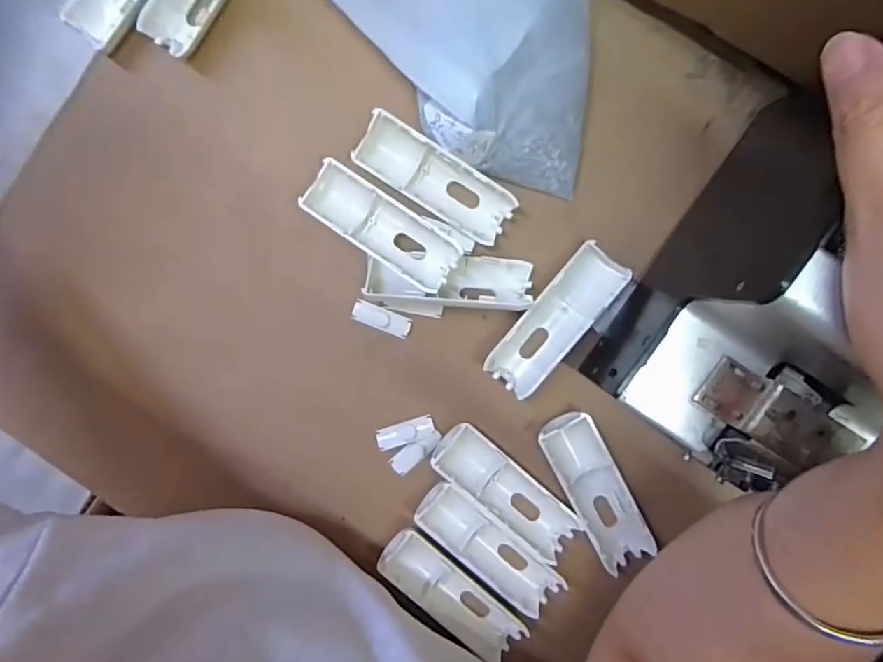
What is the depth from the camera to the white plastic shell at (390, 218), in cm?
30.8
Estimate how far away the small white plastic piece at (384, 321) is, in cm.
32.4
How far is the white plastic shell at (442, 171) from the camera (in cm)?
30.8
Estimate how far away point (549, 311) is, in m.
0.31
